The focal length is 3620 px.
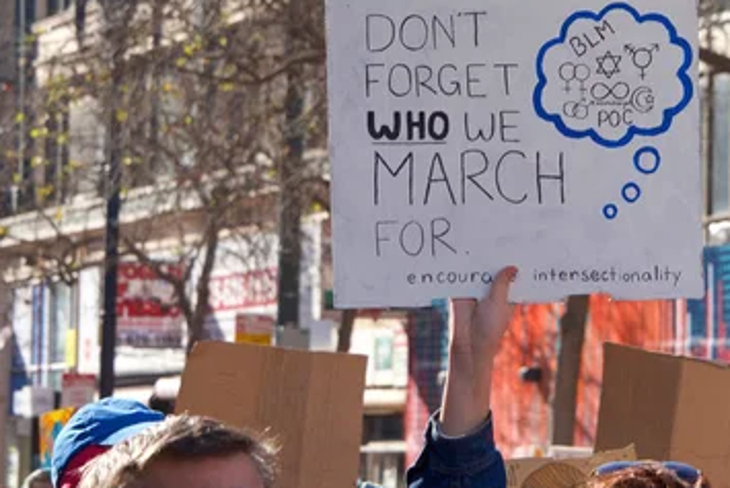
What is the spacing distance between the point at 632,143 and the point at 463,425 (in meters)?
1.80

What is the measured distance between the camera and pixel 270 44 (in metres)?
30.4

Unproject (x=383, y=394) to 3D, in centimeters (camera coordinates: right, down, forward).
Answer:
(26, 210, 5065)

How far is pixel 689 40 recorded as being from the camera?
290 inches

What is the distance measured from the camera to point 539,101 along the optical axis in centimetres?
738

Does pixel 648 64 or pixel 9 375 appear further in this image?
pixel 9 375

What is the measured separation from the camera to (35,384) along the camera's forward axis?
231 ft

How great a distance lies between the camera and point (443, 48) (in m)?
7.30

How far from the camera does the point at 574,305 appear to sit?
31.3 meters

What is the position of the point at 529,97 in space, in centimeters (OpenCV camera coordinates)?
(33, -30, 735)

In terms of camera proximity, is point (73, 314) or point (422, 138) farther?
point (73, 314)

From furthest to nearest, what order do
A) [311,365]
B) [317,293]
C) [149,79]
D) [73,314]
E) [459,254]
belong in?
[73,314], [317,293], [149,79], [311,365], [459,254]

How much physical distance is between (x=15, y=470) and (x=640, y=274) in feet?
215

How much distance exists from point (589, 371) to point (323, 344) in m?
10.4

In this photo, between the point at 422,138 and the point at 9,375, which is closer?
the point at 422,138

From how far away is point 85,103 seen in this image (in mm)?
38610

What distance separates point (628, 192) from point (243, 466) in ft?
8.64

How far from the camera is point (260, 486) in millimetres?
4810

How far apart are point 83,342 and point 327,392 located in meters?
56.3

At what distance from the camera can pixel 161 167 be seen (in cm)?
4180

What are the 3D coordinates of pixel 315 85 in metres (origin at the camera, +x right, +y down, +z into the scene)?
(-0.43, -1.38, 31.55)

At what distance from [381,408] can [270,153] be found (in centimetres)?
1652

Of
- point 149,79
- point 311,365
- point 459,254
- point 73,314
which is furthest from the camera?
point 73,314
